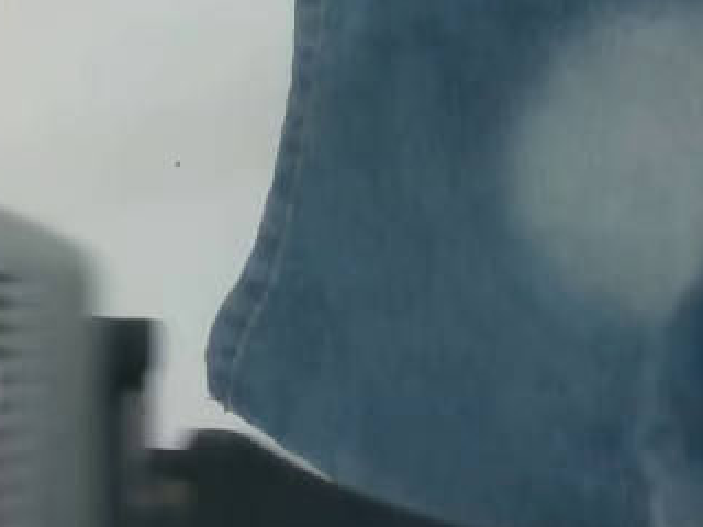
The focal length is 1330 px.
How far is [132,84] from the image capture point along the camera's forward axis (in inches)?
24.75

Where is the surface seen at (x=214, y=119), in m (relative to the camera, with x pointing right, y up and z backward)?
(-0.059, 0.062, -0.570)

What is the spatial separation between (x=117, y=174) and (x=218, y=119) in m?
0.08

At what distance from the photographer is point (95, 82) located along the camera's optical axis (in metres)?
0.66

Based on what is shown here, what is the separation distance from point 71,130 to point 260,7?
0.514 ft

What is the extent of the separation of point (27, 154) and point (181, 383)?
0.21 m

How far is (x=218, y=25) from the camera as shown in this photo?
57.9cm

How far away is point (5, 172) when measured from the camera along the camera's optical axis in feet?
2.36

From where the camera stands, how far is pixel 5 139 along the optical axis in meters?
0.73

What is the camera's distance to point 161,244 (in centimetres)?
58.6

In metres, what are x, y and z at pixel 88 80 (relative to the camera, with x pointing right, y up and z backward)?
(-0.131, 0.092, -0.663)

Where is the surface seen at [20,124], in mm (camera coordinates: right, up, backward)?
(-177, 75, -715)

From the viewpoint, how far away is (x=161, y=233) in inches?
23.12

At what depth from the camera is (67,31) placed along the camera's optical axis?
692 millimetres

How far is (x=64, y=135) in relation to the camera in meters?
0.67

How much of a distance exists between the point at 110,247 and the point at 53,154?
8.6 cm
